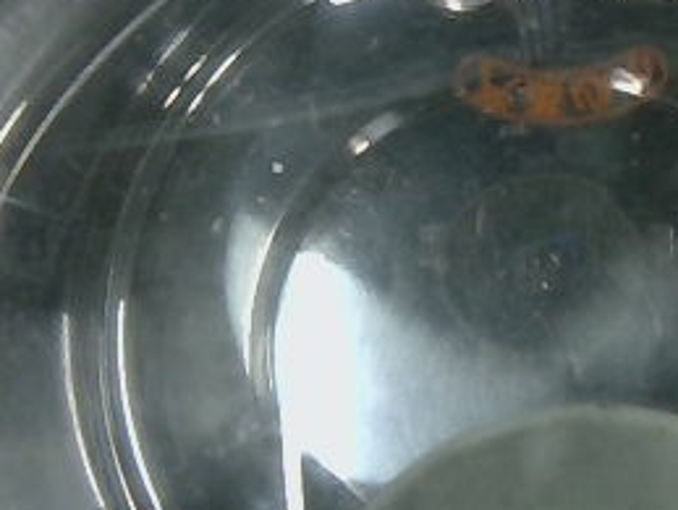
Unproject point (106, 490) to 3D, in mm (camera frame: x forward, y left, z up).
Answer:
(257, 47, -48)

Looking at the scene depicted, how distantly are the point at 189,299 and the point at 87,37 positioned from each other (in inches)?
3.34

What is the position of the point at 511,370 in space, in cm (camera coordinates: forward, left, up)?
(27.7, -3.9, -2.6)

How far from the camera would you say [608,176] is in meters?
0.264

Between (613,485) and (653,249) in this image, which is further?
(653,249)

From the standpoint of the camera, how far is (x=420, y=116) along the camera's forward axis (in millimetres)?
261

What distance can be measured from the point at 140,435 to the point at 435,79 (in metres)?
0.097

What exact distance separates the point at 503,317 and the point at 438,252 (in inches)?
0.83

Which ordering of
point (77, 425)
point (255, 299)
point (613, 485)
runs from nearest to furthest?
point (613, 485) < point (77, 425) < point (255, 299)

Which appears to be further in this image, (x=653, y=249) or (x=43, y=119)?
(x=653, y=249)

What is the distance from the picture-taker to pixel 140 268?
0.836 ft

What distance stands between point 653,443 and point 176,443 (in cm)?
14.4

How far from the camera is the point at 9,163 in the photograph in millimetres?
197

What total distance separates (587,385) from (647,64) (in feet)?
0.248

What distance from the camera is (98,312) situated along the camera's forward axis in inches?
9.86

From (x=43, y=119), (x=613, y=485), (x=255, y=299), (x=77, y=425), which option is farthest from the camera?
(x=255, y=299)

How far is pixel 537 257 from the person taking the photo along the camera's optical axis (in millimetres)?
271

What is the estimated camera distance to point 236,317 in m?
0.271

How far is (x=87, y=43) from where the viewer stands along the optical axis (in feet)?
0.629

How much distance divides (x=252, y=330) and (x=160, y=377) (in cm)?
2.2

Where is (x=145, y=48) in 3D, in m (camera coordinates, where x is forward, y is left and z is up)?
(0.204, 0.031, 0.033)

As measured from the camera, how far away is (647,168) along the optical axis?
261 millimetres
